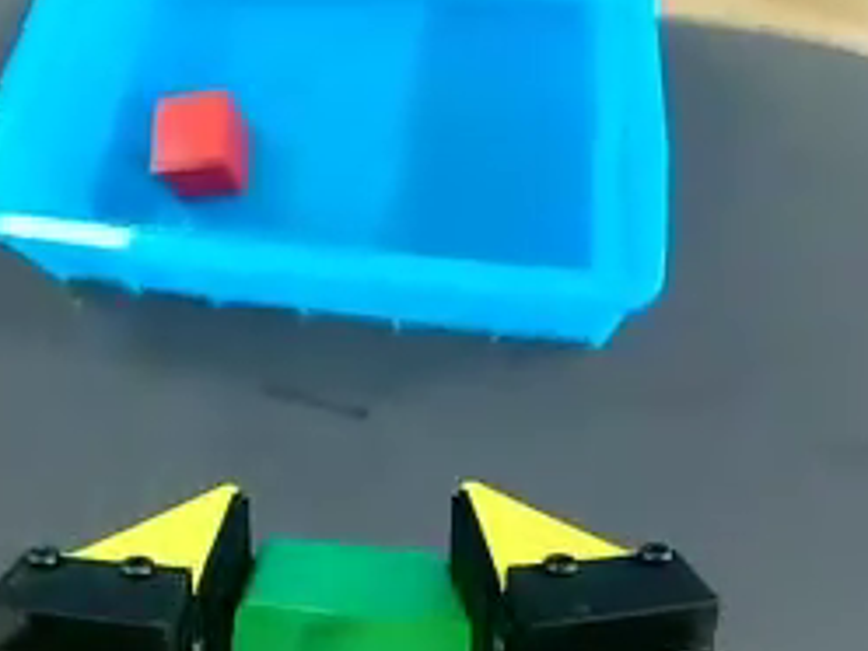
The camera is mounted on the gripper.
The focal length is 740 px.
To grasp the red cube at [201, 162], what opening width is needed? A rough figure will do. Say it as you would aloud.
four centimetres
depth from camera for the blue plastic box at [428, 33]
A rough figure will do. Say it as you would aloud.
thirty-one centimetres
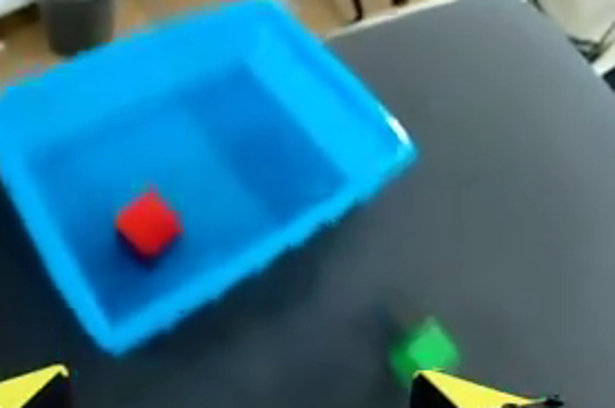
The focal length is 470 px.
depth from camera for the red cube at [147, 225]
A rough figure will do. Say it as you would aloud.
twenty-seven centimetres
